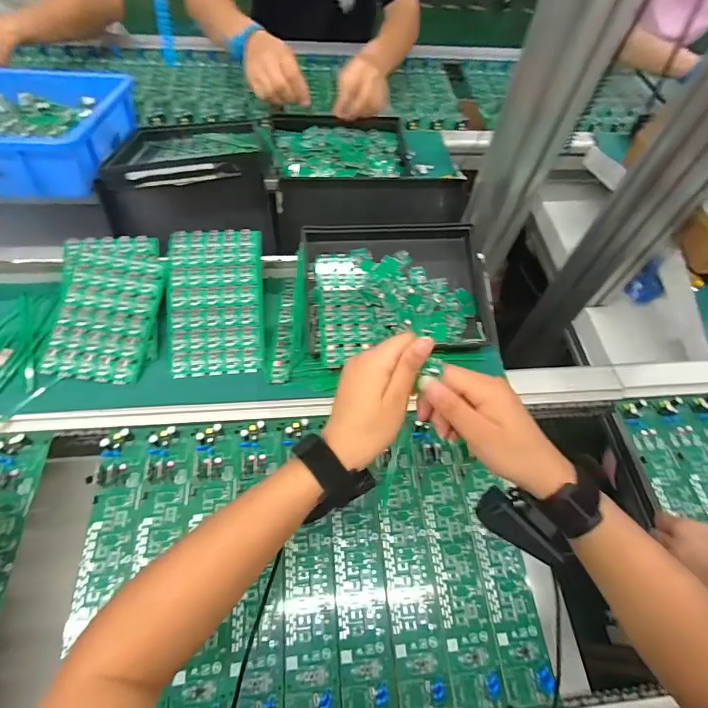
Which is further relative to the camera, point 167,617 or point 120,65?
point 120,65

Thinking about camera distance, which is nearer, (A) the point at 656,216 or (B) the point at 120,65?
(A) the point at 656,216

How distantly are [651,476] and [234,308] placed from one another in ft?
1.741

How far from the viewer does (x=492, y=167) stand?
1.917ft

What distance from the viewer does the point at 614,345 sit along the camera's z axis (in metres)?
0.714

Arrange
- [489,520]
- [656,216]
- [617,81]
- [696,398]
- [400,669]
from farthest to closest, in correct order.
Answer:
[617,81] > [656,216] > [696,398] > [400,669] > [489,520]

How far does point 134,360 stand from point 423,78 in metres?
0.845

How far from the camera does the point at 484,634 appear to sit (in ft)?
1.319

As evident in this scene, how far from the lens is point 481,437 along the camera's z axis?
315 millimetres

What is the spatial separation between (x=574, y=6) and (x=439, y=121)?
45.7cm

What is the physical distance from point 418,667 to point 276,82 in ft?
2.633

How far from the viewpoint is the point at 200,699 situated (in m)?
0.362

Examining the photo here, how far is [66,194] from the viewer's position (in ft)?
1.882

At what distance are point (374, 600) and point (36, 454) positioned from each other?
1.256ft

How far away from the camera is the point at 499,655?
15.53 inches

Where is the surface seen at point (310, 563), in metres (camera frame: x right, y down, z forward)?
(-0.043, 0.206, 0.422)

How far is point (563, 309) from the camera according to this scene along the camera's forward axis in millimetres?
866

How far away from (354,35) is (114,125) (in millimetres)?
684

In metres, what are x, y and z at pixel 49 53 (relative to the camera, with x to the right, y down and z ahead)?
(-0.610, -0.602, 0.859)

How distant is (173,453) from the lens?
1.513 feet

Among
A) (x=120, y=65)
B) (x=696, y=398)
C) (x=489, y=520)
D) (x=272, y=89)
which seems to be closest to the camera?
(x=489, y=520)

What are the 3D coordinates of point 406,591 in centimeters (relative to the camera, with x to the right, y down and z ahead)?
(5.1, 23.0, 41.6)

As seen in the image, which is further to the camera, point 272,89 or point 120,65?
point 120,65
